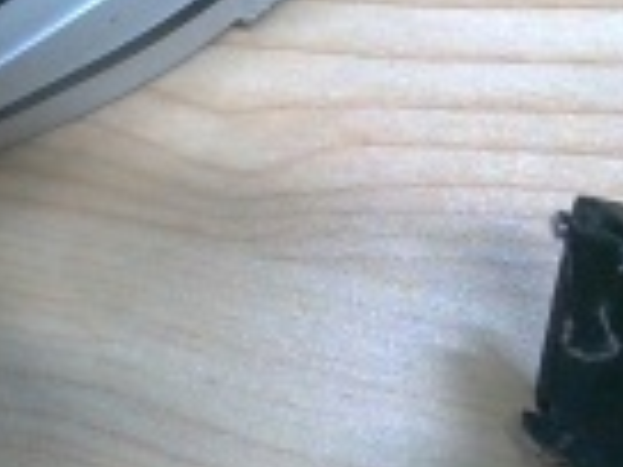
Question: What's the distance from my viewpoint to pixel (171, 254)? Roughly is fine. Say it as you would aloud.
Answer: eleven centimetres

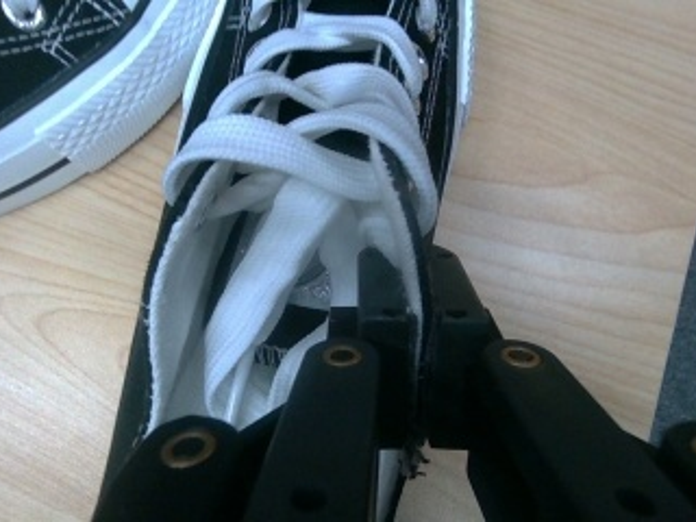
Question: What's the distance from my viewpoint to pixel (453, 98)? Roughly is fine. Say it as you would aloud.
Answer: fourteen centimetres

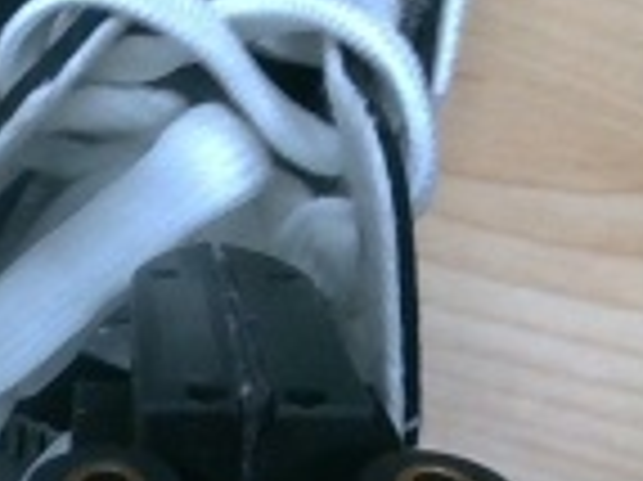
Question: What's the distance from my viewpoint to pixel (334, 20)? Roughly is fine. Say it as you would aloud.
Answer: twelve centimetres

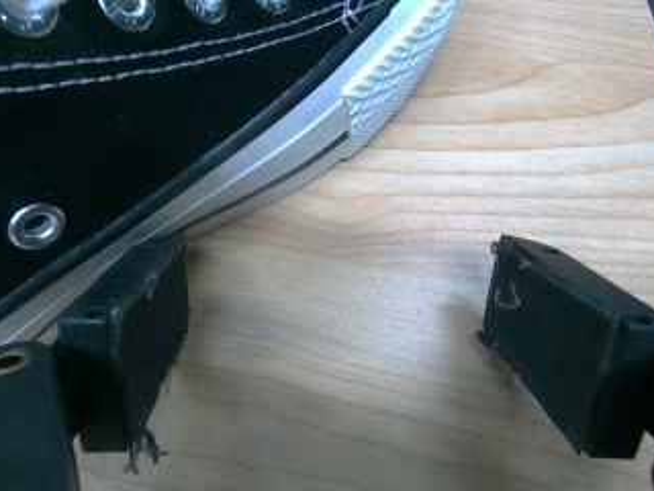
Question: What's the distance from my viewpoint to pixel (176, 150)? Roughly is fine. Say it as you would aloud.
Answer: eight centimetres

